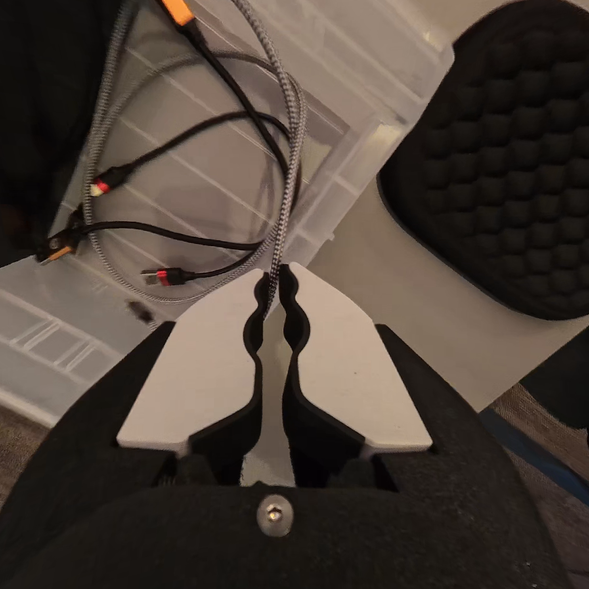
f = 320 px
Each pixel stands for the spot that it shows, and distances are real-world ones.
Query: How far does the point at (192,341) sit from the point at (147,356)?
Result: Approximately 0.012 meters
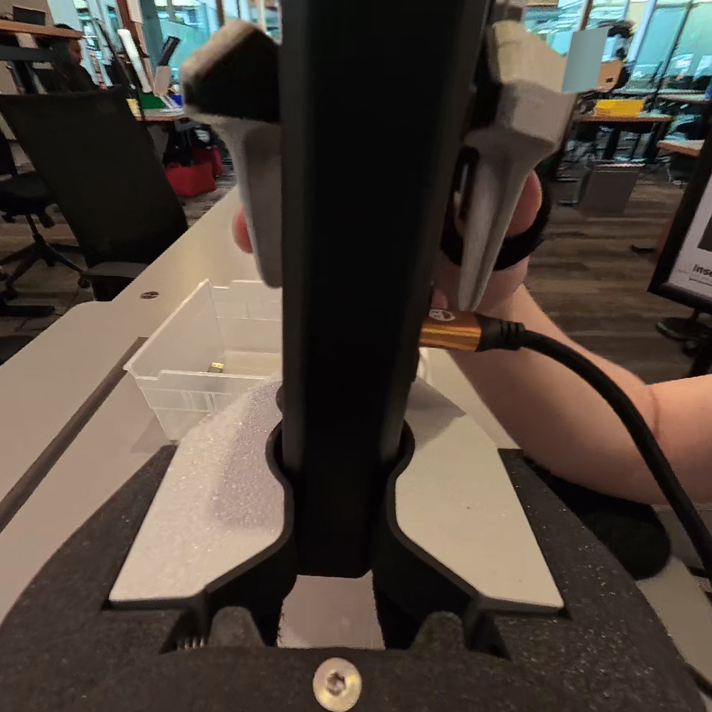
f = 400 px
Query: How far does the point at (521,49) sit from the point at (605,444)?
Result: Approximately 0.308 meters
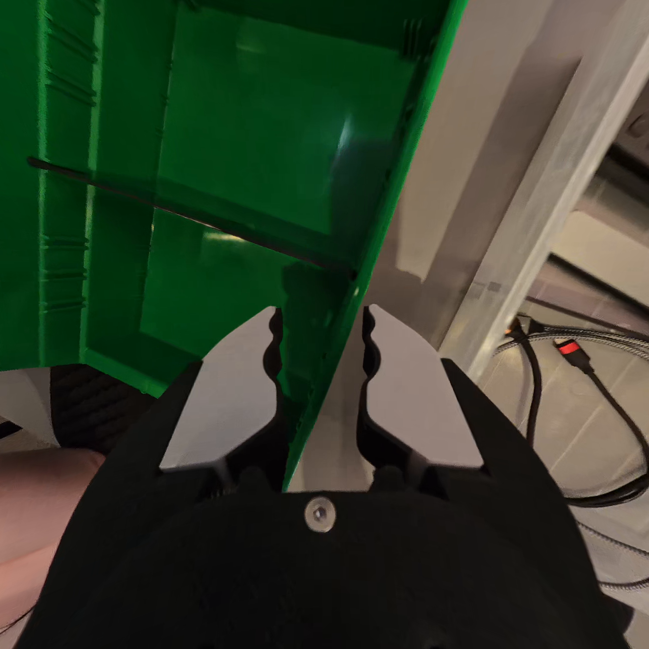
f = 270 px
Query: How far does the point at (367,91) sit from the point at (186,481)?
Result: Approximately 0.229 meters
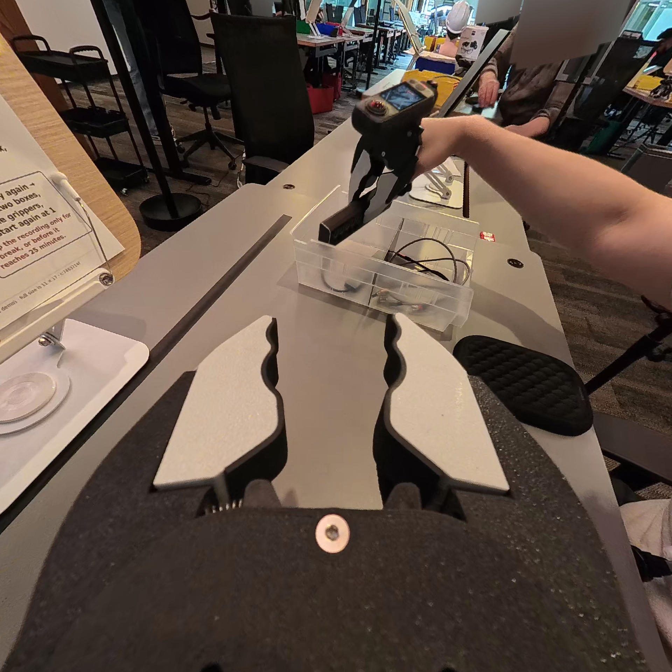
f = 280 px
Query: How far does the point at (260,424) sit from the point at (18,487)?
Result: Approximately 0.361 meters
